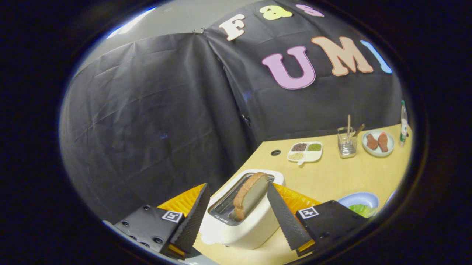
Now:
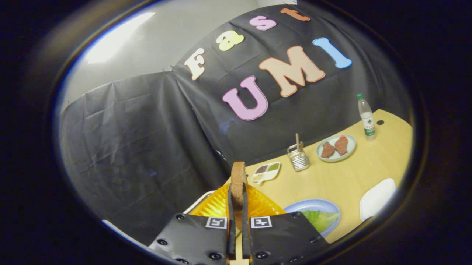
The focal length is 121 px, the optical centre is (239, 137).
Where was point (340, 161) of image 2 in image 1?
[382, 157]
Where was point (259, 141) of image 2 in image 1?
[296, 115]
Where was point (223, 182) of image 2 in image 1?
[245, 153]
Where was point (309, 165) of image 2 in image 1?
[356, 154]
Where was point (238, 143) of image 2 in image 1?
[271, 113]
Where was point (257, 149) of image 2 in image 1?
[292, 124]
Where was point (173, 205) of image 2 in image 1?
[183, 178]
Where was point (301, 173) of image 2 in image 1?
[347, 161]
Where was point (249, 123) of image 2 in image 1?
[289, 92]
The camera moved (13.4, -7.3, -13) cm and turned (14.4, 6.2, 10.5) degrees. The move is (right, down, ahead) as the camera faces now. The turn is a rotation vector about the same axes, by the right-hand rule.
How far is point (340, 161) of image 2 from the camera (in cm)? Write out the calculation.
In image 1: (382, 157)
Lens distortion: too large to triangulate
Depth by eye ≈ 37.9 cm
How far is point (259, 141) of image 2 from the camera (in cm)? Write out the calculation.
In image 1: (296, 115)
Lens distortion: too large to triangulate
Depth by eye ≈ 96.7 cm
